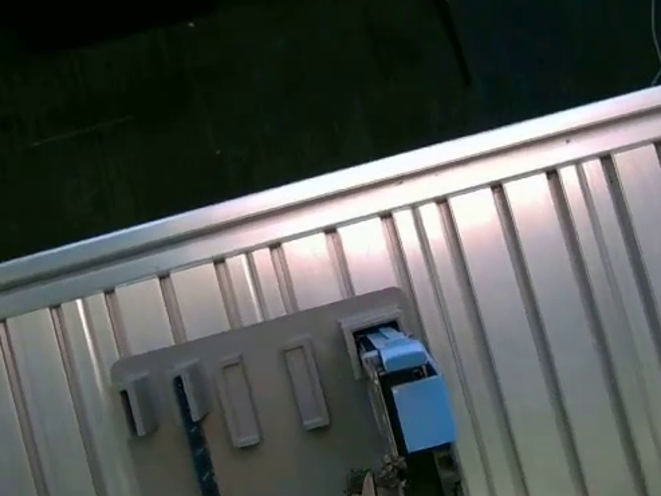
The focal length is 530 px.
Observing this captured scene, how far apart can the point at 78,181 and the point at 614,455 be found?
1.153 m

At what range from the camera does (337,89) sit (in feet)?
3.917

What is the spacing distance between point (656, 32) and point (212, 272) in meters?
1.286

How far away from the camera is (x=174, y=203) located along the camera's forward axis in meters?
1.173

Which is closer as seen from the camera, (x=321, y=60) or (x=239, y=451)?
(x=239, y=451)

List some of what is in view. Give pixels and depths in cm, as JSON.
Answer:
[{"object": "grey fixture plate", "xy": [267, 457], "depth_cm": 34.6}]

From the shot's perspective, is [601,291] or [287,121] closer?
[601,291]

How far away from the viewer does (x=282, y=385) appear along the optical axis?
0.349 metres

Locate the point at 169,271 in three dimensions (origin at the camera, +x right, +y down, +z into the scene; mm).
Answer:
(-111, 16, 368)

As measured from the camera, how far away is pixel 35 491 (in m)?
0.355

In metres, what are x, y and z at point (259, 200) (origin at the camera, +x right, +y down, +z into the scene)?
(-0.049, -0.033, 0.369)

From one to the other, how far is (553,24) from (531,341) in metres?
1.090

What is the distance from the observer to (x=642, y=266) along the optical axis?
0.362 meters

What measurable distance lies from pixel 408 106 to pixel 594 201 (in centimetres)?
86.9

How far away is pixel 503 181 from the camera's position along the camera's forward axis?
36.9cm

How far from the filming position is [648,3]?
1219 millimetres

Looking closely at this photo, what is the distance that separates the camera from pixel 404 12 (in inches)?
47.66
